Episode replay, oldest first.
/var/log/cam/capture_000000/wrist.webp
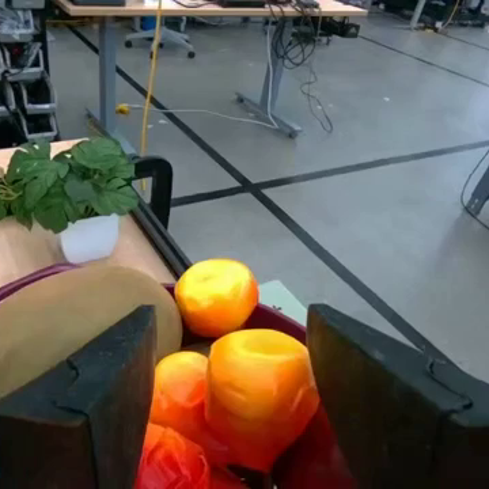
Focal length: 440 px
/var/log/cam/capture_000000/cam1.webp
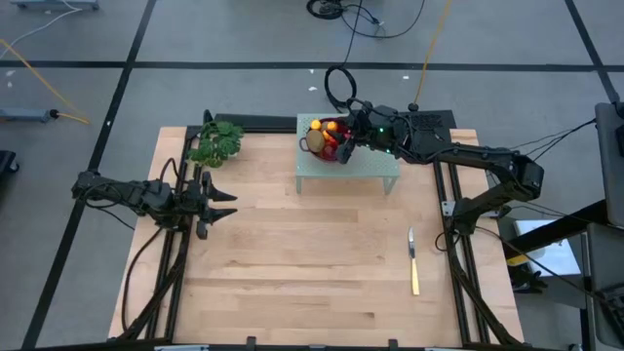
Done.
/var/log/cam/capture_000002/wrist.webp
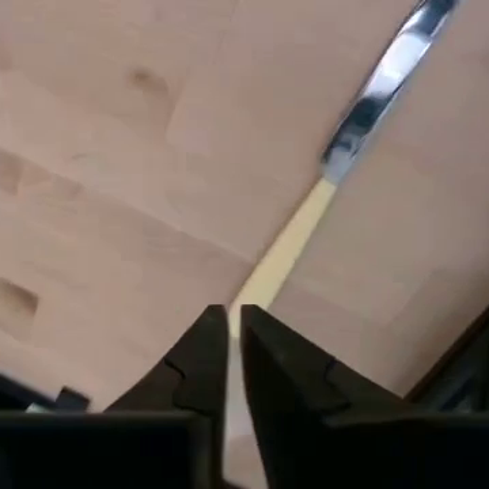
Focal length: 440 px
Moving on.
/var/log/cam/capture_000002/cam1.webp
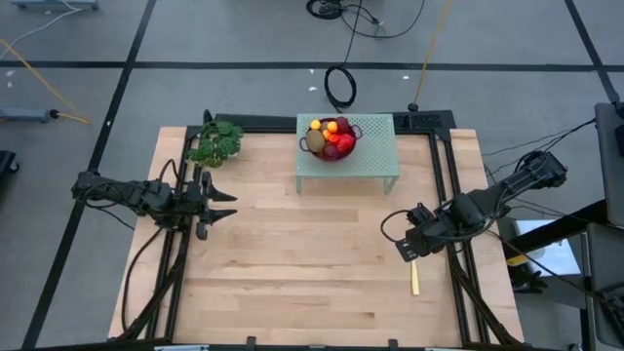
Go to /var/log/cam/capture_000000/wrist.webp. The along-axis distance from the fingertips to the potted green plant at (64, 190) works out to 12.9 inches.
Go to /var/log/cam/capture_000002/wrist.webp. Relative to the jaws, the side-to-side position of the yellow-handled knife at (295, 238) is 2.0 inches to the right.
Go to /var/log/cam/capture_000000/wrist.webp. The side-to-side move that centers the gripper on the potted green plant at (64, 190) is 5.2 inches to the left.
